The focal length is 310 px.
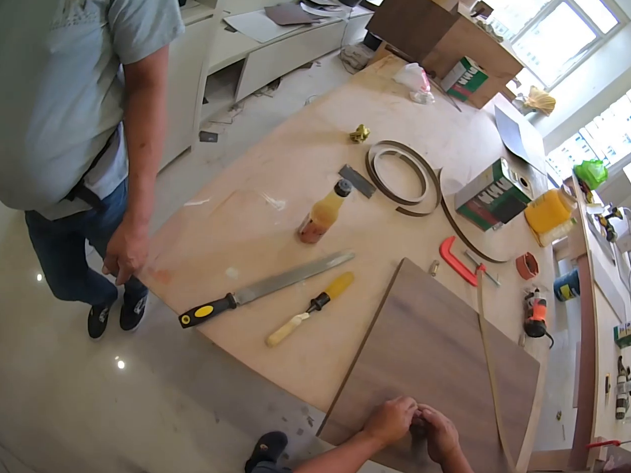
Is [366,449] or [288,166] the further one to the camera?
[288,166]

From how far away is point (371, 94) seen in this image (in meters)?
1.111

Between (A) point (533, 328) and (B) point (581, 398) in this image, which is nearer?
(A) point (533, 328)

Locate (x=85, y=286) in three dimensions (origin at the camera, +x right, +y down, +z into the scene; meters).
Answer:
(-0.983, 0.191, 1.013)

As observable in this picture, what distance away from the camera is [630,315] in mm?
1291

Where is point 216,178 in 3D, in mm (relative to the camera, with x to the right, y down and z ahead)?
(-238, -139, 702)

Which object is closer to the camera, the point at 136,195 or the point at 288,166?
the point at 136,195

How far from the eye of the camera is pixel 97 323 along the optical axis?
104.2 cm

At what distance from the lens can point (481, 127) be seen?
1.421 m

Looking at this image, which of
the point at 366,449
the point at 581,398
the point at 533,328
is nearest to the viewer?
the point at 366,449

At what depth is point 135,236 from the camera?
47.8cm

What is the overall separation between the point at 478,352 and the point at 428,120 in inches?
37.13

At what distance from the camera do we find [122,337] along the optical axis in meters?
1.092

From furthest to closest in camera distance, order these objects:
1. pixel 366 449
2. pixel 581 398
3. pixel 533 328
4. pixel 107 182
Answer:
pixel 581 398, pixel 533 328, pixel 107 182, pixel 366 449

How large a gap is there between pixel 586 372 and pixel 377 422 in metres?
1.421

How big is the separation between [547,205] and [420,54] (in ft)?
3.498

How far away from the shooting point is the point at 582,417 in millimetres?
853

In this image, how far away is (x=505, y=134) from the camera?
4.996 ft

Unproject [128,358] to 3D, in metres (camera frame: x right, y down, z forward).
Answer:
(-0.819, 0.496, 1.061)

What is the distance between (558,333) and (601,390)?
173.5 cm

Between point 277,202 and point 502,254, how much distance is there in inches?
31.08

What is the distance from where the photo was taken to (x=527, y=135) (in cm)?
171.1

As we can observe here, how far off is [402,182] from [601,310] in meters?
1.402
